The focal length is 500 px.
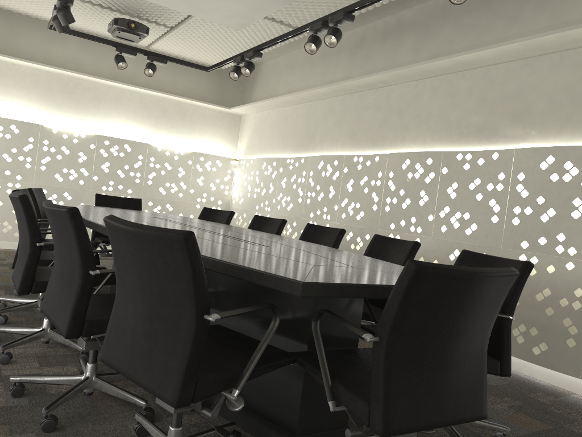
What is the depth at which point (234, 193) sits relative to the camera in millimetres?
6897

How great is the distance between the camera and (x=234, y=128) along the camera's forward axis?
690cm

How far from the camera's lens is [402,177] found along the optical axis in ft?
13.4

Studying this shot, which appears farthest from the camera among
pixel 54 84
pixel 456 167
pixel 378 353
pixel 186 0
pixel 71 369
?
pixel 54 84

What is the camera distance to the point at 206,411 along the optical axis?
144cm

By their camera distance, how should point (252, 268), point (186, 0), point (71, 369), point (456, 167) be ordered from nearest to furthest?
point (252, 268)
point (71, 369)
point (186, 0)
point (456, 167)

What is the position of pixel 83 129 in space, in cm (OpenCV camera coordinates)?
(-243, -104, 589)

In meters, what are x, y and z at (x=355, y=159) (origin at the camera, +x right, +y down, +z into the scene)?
(0.61, -0.56, 4.75)

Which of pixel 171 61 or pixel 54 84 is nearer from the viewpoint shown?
pixel 171 61

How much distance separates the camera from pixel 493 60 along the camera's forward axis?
3456mm

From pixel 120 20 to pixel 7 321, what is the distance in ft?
9.73

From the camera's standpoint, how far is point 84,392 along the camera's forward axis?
76.7 inches

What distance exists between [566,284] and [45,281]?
2.78 m

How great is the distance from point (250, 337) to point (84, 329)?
570mm

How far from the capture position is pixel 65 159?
5.69 meters

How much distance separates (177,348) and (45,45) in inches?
215

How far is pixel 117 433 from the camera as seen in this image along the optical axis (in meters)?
1.73

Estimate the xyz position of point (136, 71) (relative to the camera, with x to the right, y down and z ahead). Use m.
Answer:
(-1.89, -1.79, 6.15)

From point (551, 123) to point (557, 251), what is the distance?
0.80 metres

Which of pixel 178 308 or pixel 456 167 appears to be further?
pixel 456 167

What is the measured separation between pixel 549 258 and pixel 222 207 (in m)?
4.50

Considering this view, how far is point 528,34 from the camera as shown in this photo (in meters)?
3.35

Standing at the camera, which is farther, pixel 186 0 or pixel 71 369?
pixel 186 0
